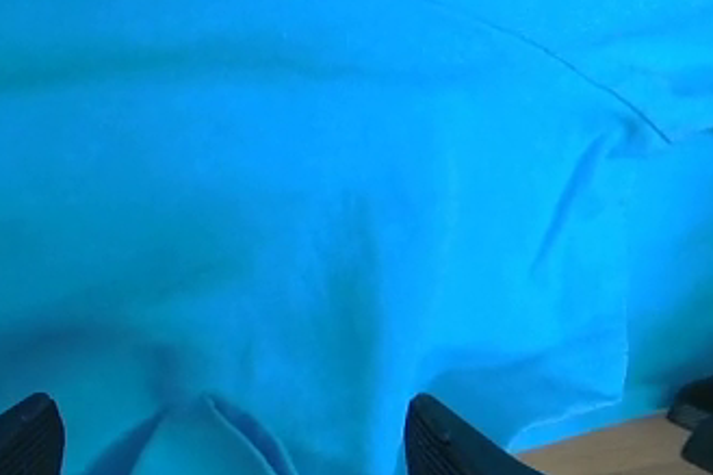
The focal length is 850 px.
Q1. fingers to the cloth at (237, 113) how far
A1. 0.060 m

